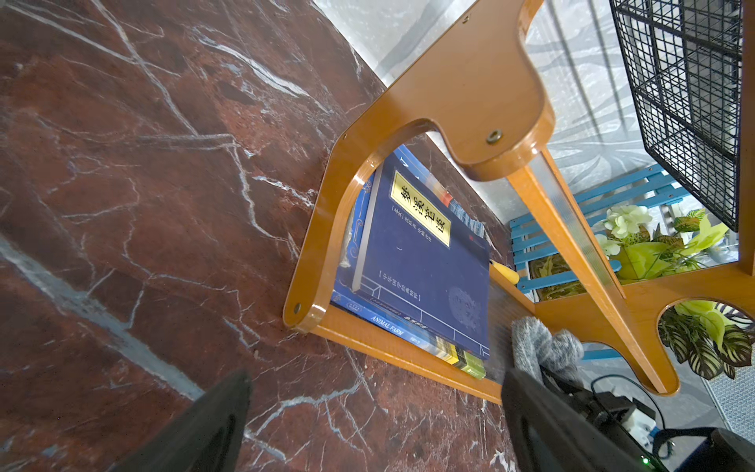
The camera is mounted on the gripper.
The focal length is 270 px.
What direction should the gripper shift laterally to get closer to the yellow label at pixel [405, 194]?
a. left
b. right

b

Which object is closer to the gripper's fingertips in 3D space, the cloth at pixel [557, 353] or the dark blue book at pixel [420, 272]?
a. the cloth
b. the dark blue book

b

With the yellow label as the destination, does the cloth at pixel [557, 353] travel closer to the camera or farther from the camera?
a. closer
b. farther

a

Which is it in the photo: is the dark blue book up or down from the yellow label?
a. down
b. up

a

